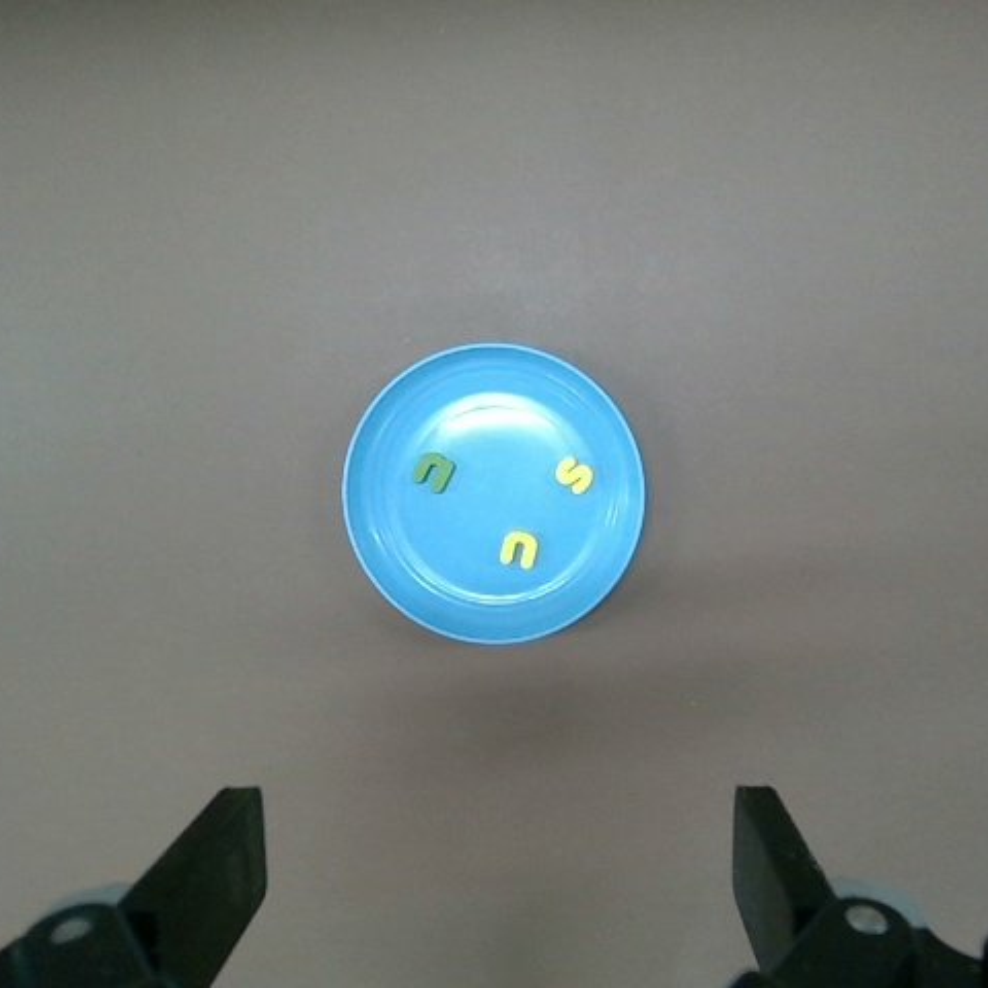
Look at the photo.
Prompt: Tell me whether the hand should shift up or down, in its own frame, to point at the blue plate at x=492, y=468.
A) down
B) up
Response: B)

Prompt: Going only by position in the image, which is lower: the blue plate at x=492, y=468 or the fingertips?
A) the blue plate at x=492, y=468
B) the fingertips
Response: B)

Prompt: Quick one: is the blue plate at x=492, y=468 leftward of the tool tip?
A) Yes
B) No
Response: A)

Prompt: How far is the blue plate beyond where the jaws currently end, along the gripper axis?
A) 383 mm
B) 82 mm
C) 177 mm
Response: A)

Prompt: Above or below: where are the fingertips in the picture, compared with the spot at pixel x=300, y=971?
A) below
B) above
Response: B)

